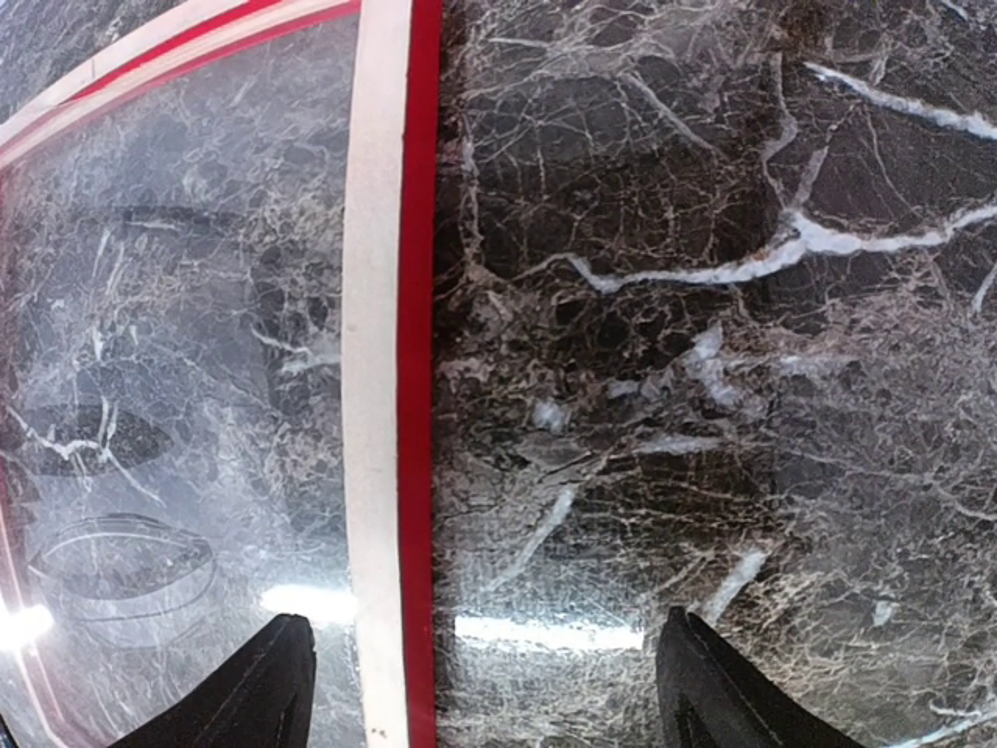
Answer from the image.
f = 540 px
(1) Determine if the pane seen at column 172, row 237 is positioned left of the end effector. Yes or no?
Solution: yes
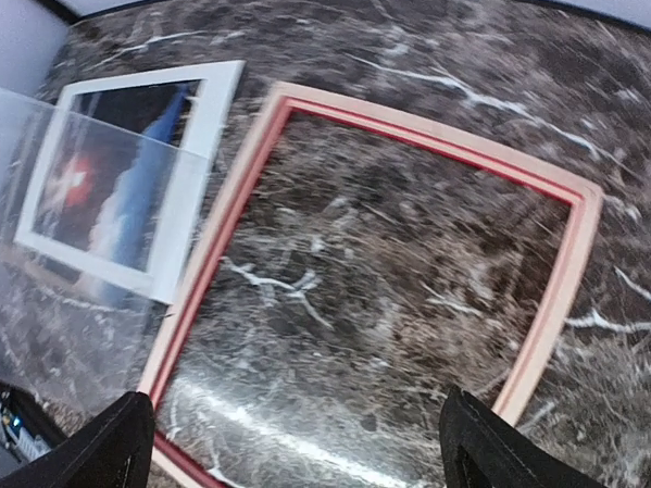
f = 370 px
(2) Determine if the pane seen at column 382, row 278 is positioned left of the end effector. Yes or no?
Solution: no
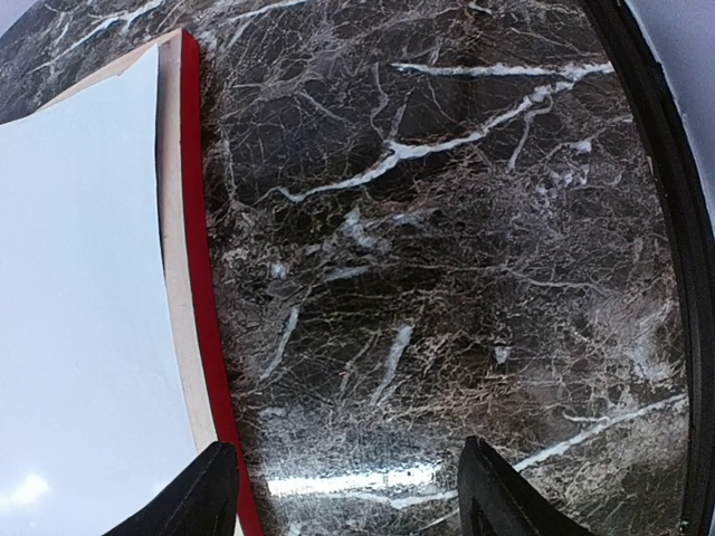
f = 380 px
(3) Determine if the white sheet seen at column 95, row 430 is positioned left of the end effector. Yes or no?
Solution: yes
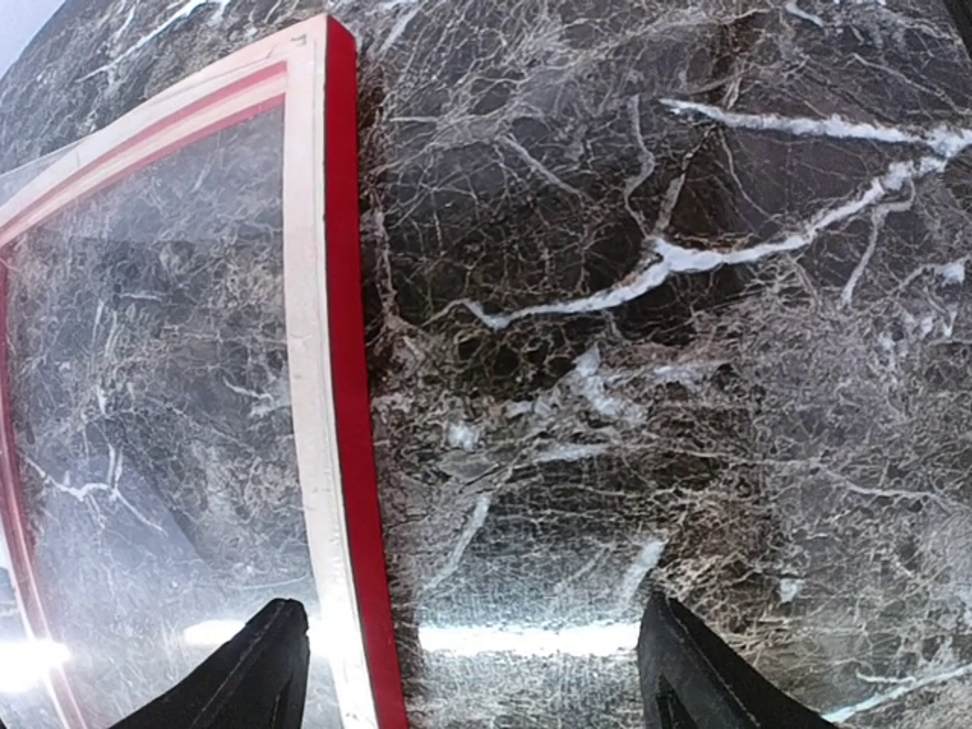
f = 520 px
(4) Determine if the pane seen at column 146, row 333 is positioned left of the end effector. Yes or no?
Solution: yes
